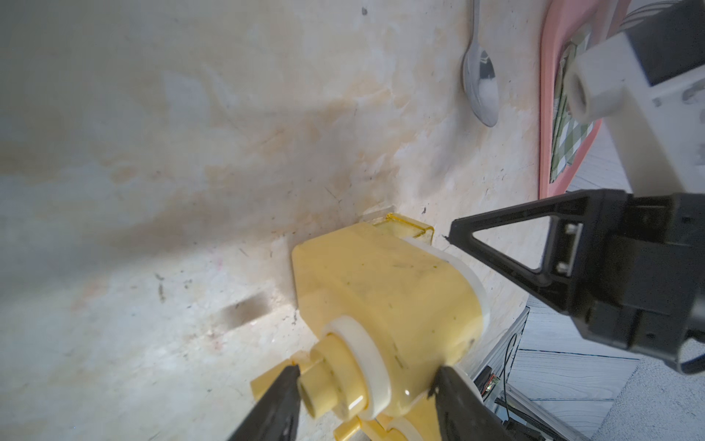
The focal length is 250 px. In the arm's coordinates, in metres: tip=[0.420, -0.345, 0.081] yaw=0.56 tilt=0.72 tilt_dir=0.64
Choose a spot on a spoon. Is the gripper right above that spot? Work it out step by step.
Spoon: at (478, 71)
Where the gripper would land: (357, 366)
Offset right in the image ≈ 0.154 m
Offset up in the image ≈ 0.109 m
Image right, in the arm's axes = (cos(yaw), sin(yaw)) = (cos(0.56), sin(0.56)) = (0.847, 0.531)
Image up, in the arm's axes = (-sin(yaw), cos(yaw)) = (-0.531, 0.847)
Move = offset right × image right + offset up × image up = 0.154 × (0.847, 0.531) + 0.109 × (-0.531, 0.847) = (0.073, 0.174) m
Goal = tip + move = (0.420, -0.345) + (0.073, 0.174) = (0.493, -0.171) m
Distance to move = √(0.073² + 0.174²) = 0.189 m
Lined up (within 0.02 m)? 0.189 ≥ 0.02, so no
